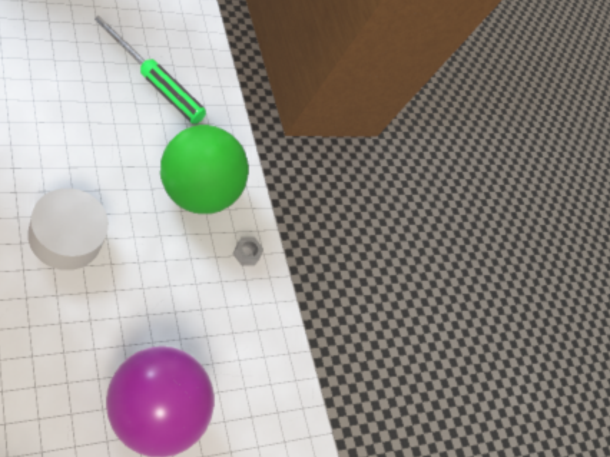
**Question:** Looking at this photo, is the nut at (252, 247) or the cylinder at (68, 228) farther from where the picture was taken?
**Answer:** The nut.

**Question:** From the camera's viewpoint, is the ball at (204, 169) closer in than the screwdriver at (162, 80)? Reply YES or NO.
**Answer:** YES.

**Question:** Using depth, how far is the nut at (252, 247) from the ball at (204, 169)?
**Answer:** 0.084 m.

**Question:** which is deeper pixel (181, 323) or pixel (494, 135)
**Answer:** Pixel (494, 135).

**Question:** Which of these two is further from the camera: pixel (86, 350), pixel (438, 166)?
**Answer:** Pixel (438, 166).

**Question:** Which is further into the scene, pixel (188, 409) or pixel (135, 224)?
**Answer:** Pixel (135, 224).

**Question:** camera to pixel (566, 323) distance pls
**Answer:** 1.878 m.

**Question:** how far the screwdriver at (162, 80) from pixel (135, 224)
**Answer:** 0.128 m.

